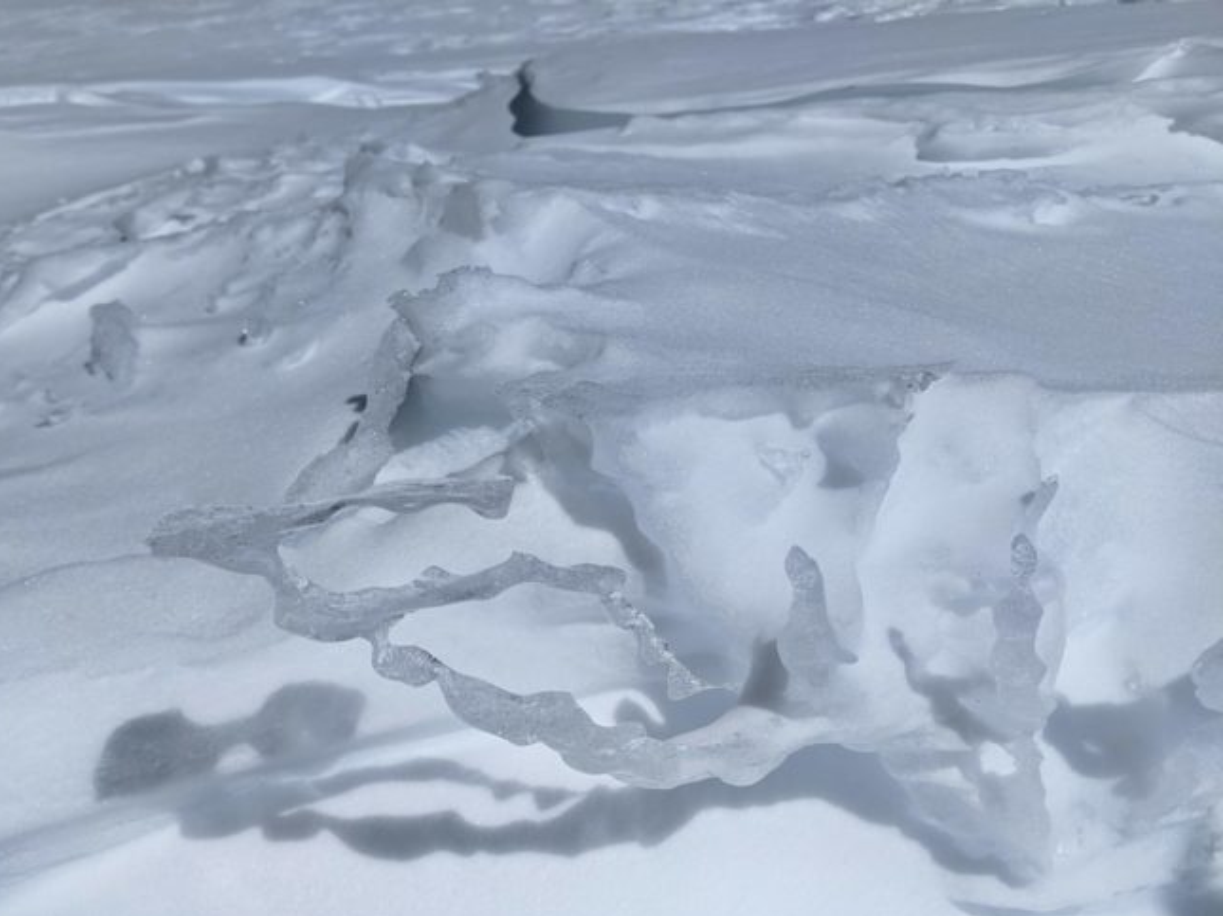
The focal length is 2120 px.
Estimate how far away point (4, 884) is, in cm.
93.1
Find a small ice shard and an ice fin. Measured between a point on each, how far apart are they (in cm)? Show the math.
Small ice shard: pixel (1019, 647), depth ≈ 91.7 cm
Ice fin: pixel (808, 626), depth ≈ 93.2 cm
Offset across the image ≈ 8.9 cm
Depth offset = 93.2 − 91.7 = 1.5 cm
Distance = √(offset across the image² + depth offset²) = √(8.9² + 1.5²) = 9.0 cm
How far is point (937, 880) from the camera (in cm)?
92.8
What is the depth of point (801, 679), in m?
0.94
